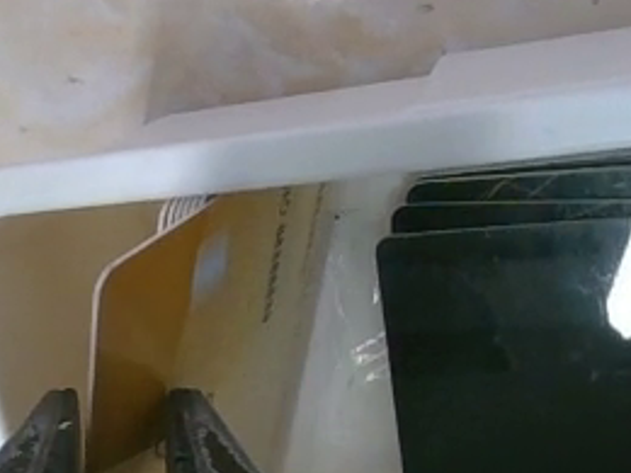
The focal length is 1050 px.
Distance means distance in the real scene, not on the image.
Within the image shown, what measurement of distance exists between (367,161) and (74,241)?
2.33 inches

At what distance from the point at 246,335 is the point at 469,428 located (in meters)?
0.052

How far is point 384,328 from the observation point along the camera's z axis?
19.9 cm

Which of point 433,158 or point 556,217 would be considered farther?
point 556,217

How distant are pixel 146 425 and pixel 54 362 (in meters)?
0.027

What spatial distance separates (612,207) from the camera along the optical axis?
182 mm

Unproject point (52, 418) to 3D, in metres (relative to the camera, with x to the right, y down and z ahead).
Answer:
(-0.031, 0.022, 0.122)

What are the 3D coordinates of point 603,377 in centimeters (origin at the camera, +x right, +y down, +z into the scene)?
(4.9, 2.5, 19.2)

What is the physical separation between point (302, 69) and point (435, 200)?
0.033 metres

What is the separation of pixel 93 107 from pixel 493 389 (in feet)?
0.298

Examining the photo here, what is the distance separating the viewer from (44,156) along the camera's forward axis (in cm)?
20.3

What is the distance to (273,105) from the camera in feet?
0.592

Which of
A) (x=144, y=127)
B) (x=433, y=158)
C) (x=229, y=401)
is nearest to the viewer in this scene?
(x=433, y=158)

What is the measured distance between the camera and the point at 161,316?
0.455 ft

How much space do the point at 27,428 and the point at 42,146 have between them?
0.313 feet

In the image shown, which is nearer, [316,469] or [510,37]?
[510,37]

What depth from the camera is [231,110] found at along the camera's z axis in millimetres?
191

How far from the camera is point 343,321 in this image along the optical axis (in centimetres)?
20.1

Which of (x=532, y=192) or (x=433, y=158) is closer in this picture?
(x=433, y=158)

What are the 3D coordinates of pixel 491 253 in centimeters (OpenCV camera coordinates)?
(2.9, 0.3, 18.7)

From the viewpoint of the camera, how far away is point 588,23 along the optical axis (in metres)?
0.180

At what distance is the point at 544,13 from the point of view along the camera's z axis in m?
0.180

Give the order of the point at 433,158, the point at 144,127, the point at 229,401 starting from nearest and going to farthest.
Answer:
the point at 433,158 < the point at 229,401 < the point at 144,127
